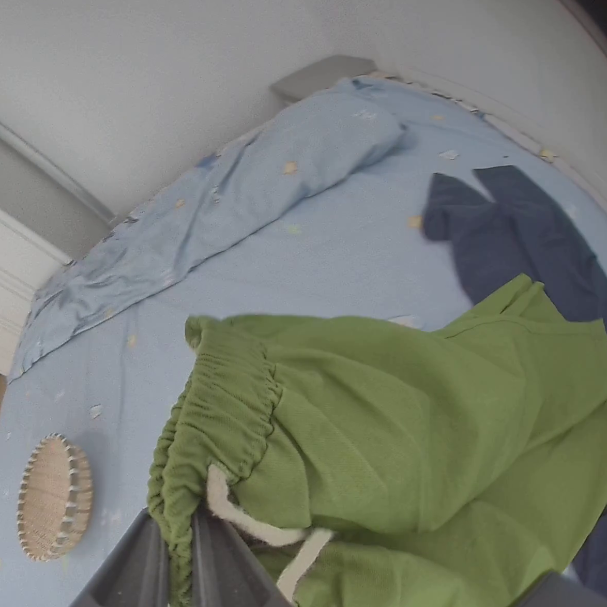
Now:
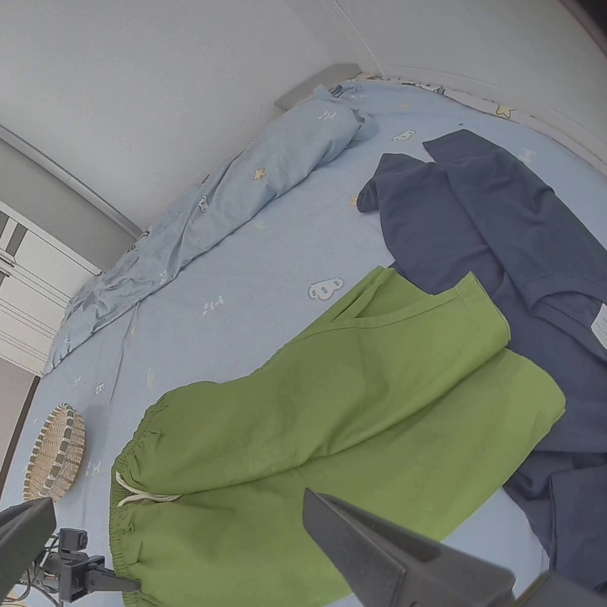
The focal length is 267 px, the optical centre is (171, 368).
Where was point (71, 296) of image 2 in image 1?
[36, 287]
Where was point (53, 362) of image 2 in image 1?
[22, 366]
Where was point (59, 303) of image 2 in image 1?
[22, 295]
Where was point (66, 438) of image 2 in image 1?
[74, 484]
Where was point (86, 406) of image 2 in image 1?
[81, 431]
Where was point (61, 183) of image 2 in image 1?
[24, 158]
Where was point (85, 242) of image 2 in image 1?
[52, 226]
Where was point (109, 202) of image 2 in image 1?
[78, 181]
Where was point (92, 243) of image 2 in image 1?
[60, 228]
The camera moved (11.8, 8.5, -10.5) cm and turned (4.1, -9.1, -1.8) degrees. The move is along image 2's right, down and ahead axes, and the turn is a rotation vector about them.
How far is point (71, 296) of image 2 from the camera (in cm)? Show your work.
Same point in image 1: (36, 287)
Lens distortion: too large to triangulate
Depth ~ 159.1 cm
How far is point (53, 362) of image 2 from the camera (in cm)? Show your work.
Same point in image 1: (22, 366)
Lens distortion: too large to triangulate
Depth ~ 127.2 cm
